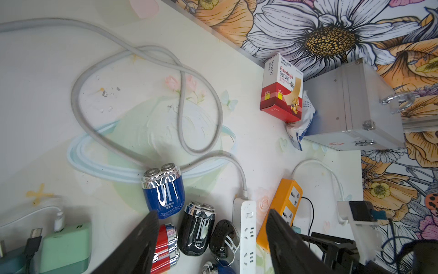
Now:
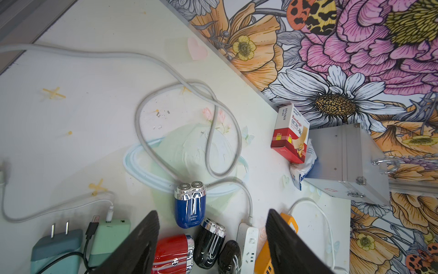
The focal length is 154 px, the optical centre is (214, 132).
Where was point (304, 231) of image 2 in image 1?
[311, 192]
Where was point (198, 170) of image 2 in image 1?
[171, 150]
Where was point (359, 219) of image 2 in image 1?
[372, 169]
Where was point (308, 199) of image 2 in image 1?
[312, 159]
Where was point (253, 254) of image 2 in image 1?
[253, 228]
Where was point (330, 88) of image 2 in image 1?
[320, 19]
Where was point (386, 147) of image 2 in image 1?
[397, 82]
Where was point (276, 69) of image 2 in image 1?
[249, 11]
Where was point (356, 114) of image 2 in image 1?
[357, 46]
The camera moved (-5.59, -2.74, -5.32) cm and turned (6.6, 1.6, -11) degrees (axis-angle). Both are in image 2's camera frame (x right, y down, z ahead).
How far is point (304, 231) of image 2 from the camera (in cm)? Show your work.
In image 1: (311, 192)
Lens distortion: small, but non-square pixels can throw off triangulation
Estimated depth ≈ 49.2 cm
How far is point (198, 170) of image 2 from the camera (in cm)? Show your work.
In image 1: (171, 150)
Lens distortion: small
Corrected for the turn = (171, 150) rotated by (-6.6, -1.6, 11) degrees = (161, 159)
Disparity in x = 161 - 198 = -37 px
Pixels from centre = 161 - 214 = -53 px
Depth = (focal length * move right - pixels from centre * move ahead) / disparity = (154 * (-5.59) - (-53) * (-5.32)) / (-37) = (-860.86 - 281.96) / (-37) = -1142.82 / (-37) = 30.9 cm
